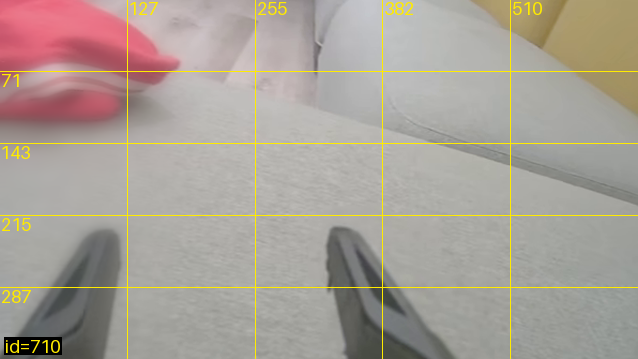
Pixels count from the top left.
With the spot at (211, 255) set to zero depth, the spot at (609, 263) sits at five inches.
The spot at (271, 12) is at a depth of one hundred three inches.
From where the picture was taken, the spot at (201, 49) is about seventy inches away.
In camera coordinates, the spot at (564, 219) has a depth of seventeen inches.
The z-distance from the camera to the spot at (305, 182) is thirteen inches.
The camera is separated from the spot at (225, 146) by fourteen inches.
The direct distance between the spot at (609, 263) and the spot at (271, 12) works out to ninety-six inches.
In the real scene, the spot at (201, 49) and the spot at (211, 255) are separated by sixty-five inches, point to point.
